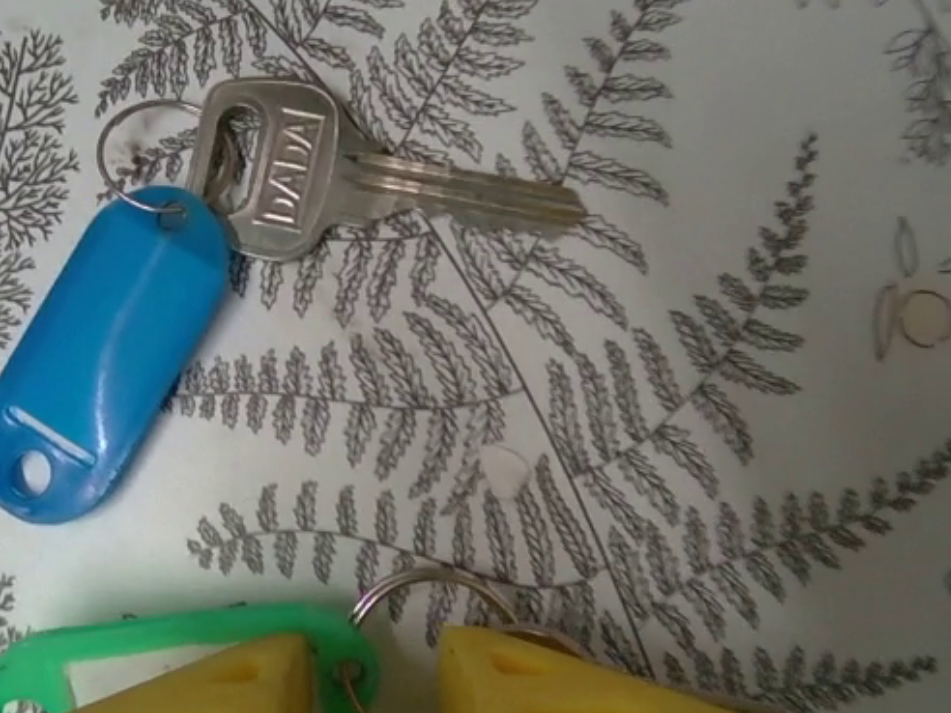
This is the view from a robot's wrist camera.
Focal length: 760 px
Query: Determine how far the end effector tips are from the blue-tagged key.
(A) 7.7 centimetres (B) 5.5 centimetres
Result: (B)
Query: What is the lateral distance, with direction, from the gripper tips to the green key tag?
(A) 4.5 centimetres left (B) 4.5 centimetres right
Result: (A)
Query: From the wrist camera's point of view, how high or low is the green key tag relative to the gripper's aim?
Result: 0.4 centimetres down
